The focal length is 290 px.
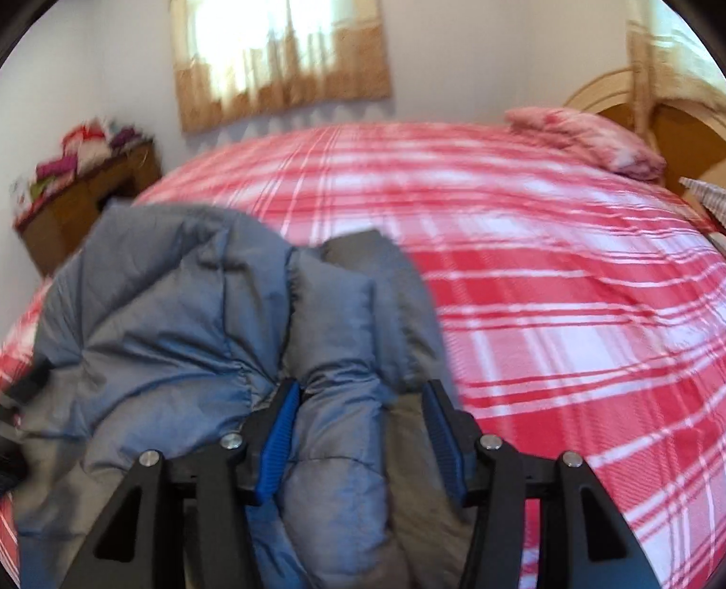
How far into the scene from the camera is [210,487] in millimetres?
51

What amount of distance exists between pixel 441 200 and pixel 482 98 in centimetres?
179.8

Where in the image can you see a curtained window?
(282,55)

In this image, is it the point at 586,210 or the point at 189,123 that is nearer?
the point at 586,210

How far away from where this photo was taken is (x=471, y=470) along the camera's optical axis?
65mm

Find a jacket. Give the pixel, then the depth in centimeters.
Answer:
(335, 369), 11.4 centimeters

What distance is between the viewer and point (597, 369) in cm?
14.8

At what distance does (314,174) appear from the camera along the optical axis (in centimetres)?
48.7

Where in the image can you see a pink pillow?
(587, 136)

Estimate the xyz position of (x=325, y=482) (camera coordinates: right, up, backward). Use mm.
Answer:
(-12, -63, -83)

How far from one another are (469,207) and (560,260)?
0.446 feet

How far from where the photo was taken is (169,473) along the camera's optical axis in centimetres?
5.6

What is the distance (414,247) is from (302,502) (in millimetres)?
234

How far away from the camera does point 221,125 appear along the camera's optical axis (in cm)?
156.6

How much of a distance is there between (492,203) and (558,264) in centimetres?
14.4

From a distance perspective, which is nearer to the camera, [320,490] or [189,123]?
[320,490]

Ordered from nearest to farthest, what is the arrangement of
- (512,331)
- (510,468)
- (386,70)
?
1. (510,468)
2. (512,331)
3. (386,70)

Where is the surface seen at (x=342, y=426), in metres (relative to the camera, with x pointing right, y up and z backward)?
(-0.007, -0.048, -0.100)

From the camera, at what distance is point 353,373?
0.12 metres

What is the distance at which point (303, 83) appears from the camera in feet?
4.69
